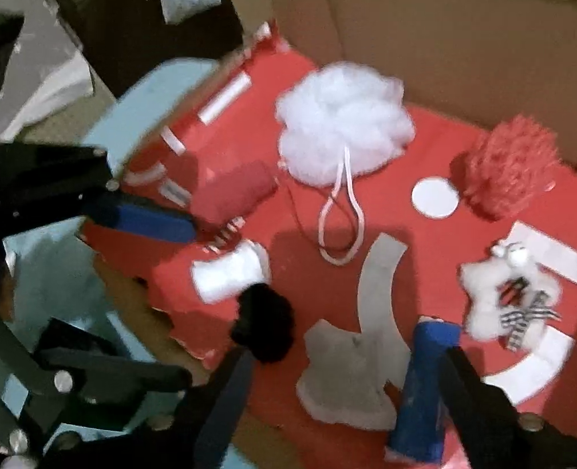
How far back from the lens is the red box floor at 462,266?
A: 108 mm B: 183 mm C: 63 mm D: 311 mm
B
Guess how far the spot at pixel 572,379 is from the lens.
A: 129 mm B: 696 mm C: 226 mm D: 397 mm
A
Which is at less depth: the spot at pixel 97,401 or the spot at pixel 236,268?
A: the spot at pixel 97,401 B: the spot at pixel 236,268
A
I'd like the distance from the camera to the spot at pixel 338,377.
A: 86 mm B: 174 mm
B
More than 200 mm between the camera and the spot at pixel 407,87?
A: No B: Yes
B
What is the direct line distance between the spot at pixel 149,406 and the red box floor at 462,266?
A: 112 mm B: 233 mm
B
